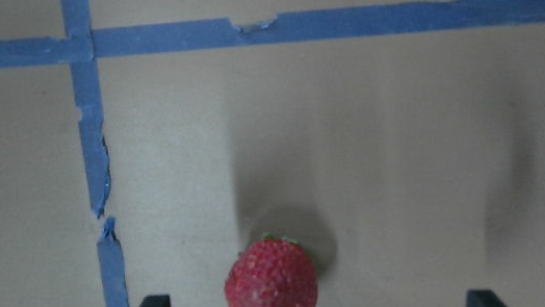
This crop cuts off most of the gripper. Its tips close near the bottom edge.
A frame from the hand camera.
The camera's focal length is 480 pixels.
* **the small red strawberry vertical displacement from gripper boresight, wrist camera:** up 10 millimetres
* **the small red strawberry distance to camera:** 154 millimetres
* **the small red strawberry lateral offset from the fingertips:** left 14 millimetres
